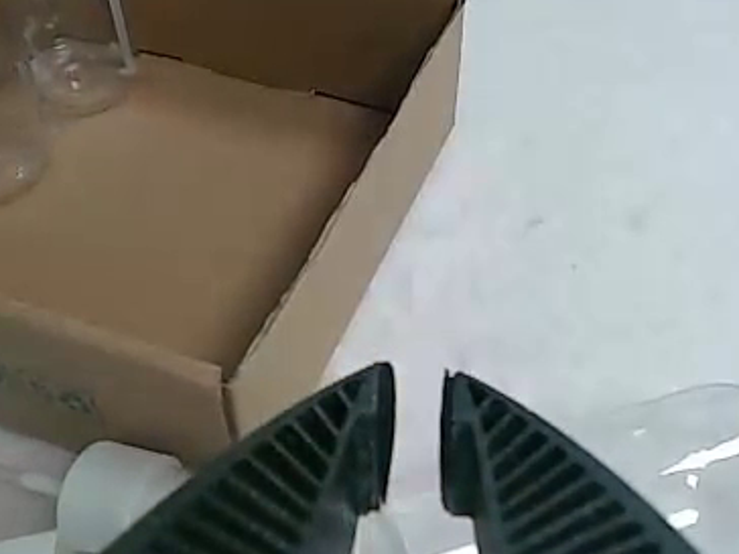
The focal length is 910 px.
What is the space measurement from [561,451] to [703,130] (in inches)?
9.06

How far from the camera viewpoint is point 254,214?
28.4 cm

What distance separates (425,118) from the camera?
0.876 ft

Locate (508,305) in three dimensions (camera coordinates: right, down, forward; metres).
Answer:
(0.040, 0.008, 0.261)

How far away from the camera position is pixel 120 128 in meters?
0.309

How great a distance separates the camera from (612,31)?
35.1cm

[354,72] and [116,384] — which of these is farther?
[354,72]

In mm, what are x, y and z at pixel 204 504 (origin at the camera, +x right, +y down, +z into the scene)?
(-18, 25, 105)

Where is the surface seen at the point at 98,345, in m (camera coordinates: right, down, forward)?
(-0.052, 0.013, 0.184)

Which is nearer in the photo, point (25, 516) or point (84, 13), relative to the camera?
point (25, 516)

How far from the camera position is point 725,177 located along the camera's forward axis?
11.65 inches

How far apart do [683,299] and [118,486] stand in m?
0.162

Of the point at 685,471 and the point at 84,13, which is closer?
the point at 685,471

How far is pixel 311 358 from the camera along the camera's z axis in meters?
0.228

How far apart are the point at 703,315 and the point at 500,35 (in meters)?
0.145

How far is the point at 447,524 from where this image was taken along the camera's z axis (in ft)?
0.710

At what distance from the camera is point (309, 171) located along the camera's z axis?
11.64 inches

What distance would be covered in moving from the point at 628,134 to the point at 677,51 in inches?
2.23

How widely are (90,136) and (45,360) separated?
0.421 ft

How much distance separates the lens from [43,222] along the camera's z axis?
28.1 centimetres

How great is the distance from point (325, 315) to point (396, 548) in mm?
58
